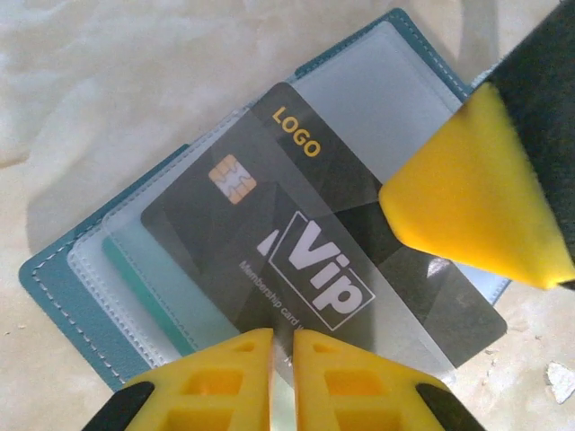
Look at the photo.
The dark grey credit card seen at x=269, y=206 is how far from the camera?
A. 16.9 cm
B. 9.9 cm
B

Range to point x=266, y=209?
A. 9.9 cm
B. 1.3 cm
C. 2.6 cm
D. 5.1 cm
A

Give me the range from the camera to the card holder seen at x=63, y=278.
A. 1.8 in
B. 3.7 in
B

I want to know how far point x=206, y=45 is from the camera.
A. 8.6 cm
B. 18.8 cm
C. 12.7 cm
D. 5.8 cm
C

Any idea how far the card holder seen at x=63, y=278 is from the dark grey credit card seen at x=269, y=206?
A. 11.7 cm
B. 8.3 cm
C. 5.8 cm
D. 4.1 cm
C

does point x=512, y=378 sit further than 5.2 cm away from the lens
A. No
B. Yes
B

